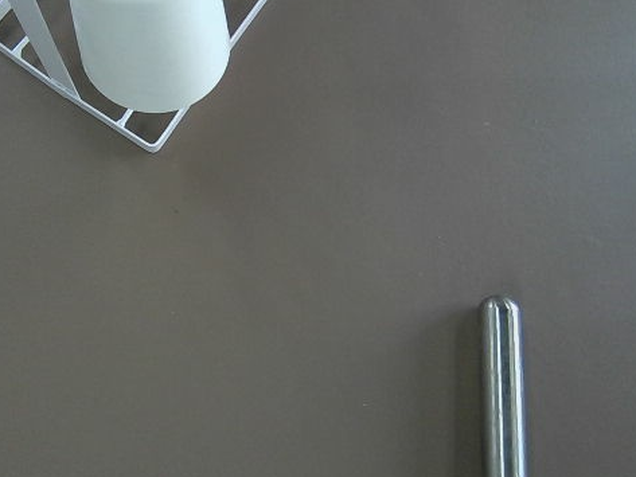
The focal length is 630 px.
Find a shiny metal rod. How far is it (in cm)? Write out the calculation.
Position in the image: (511, 418)
Edges: (483, 406), (524, 406)
Apparent span = 524 - 483 = 41 px
True span ~ 2.3 cm
Depth = focal length * true span / apparent span = 630 * 2.3 / 41 = 35.3 cm
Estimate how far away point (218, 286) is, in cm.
37.9
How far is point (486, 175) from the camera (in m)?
0.41
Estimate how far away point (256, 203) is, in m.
0.39
